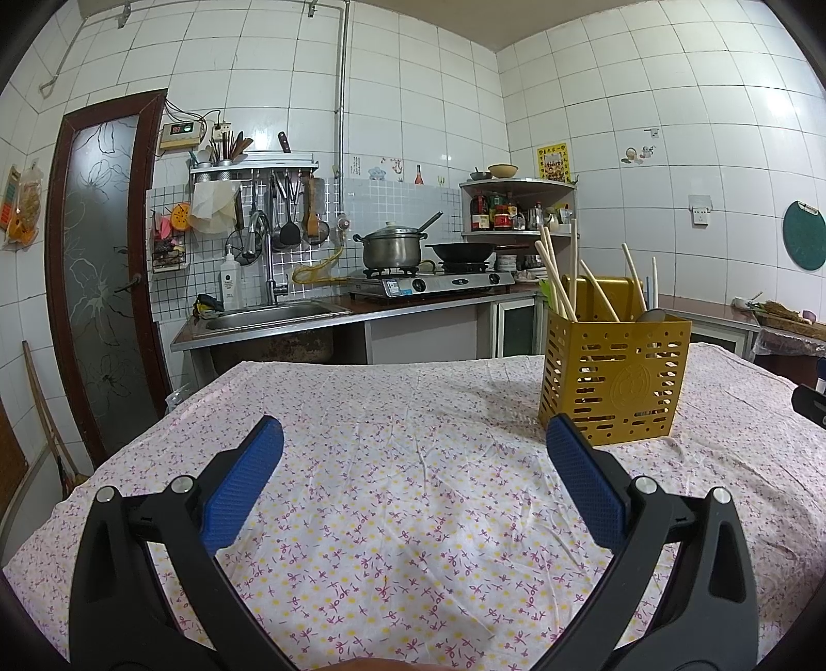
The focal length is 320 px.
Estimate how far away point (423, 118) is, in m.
1.623
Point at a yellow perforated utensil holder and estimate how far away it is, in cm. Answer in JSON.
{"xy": [615, 378], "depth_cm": 25.2}
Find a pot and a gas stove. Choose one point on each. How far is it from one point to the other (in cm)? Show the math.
Pot: at (391, 245), depth ~ 123.5 cm
Gas stove: at (388, 285), depth ~ 111.6 cm
Difference across the image ~ 17.5 cm
Depth difference = 123.5 - 111.6 = 11.9 cm
Distance = sqrt(difference across the image**2 + depth difference**2) = sqrt(17.5**2 + 11.9**2) = 21.2 cm
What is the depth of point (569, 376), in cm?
25.9
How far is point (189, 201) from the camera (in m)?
1.050
